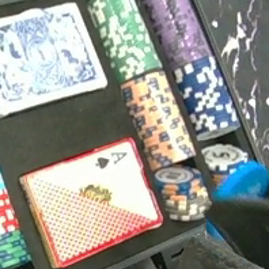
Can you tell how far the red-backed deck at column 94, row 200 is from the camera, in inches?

I'd say 15.9 inches.

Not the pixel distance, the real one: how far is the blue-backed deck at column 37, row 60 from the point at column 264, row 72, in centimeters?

Best guess: 27.8 centimeters.

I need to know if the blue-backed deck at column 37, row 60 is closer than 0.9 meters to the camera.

yes

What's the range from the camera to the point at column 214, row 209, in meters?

0.336 meters or so.

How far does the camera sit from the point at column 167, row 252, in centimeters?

Its depth is about 43.7 centimeters.

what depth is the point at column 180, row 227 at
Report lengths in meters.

Roughly 0.446 meters.

